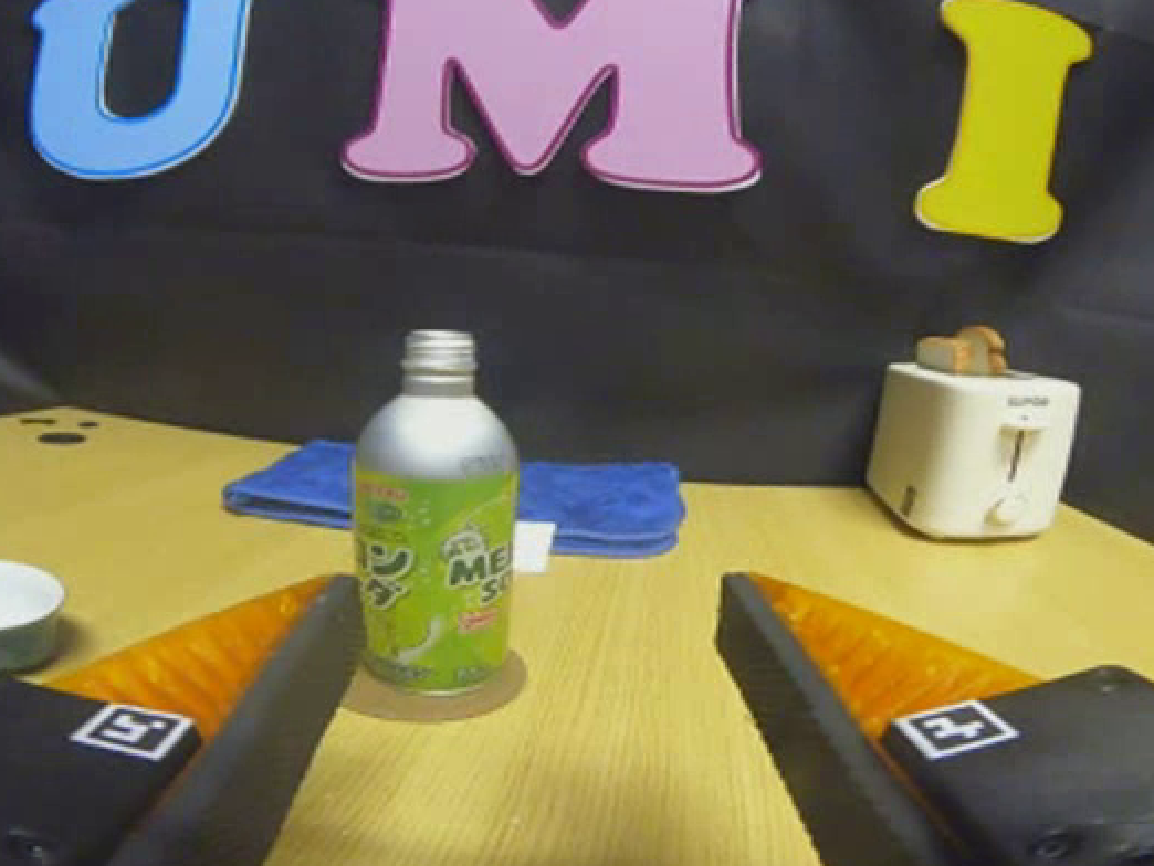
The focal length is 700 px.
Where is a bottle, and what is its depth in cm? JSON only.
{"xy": [434, 462], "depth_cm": 24.5}
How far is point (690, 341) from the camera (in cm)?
62.3
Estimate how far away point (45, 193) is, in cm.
58.4
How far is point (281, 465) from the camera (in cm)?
56.7
